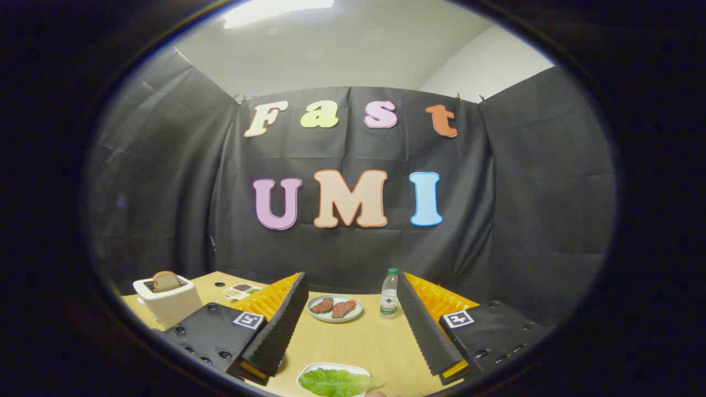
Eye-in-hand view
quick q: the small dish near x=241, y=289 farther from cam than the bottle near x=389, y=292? Yes
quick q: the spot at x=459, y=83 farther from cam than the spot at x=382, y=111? Yes
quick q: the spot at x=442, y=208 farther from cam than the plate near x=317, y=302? Yes
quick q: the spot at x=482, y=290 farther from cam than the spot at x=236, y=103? No
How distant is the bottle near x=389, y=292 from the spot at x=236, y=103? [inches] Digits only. 69
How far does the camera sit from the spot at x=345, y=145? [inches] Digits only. 36
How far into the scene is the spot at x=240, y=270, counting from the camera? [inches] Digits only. 34
